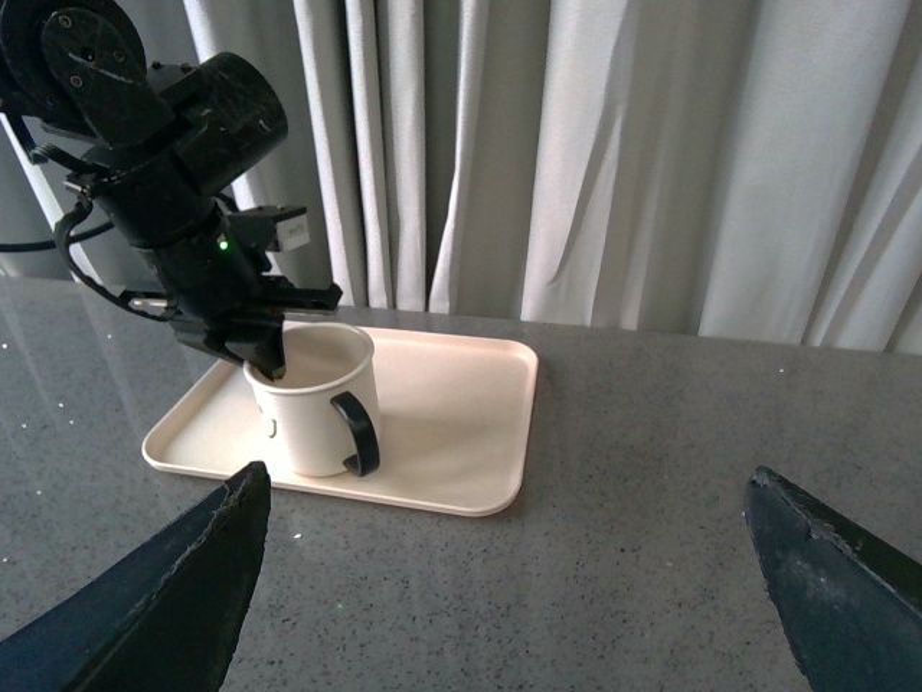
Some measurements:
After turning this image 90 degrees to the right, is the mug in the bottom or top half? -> top
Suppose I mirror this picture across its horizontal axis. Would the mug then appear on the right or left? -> left
